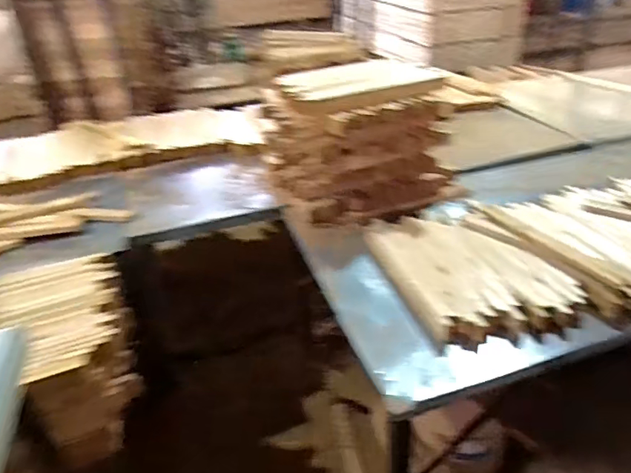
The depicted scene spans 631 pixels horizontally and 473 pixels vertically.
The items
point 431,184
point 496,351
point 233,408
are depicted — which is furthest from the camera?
point 233,408

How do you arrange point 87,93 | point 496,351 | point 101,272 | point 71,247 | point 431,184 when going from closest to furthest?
point 496,351 < point 101,272 < point 71,247 < point 431,184 < point 87,93

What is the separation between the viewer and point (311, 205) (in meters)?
1.658

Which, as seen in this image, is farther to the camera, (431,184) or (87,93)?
(87,93)

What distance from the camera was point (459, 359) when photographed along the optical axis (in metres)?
1.159

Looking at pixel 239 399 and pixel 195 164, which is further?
pixel 195 164

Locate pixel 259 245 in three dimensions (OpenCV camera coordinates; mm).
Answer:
(-219, 36, 2019)

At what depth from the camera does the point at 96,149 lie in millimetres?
2158

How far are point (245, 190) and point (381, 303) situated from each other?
81.6 cm

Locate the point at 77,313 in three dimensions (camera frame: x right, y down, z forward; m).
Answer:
(-0.547, 0.177, 1.221)

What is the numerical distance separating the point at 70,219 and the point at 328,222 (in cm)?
82.9

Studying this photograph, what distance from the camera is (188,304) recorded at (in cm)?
202.7

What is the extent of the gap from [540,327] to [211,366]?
50.68 inches

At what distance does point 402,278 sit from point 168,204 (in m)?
0.886

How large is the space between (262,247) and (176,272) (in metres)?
0.344

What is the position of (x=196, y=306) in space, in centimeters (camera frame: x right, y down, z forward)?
(-46.4, 27.4, 203.1)

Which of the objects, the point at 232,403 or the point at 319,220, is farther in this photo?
the point at 232,403

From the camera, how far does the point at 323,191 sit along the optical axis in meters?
1.662

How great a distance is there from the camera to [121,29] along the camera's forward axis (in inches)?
102.94

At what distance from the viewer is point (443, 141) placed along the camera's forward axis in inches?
68.05

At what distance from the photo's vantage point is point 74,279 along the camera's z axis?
4.460ft

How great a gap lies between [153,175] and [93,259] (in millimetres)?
701

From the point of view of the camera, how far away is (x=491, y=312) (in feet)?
3.871
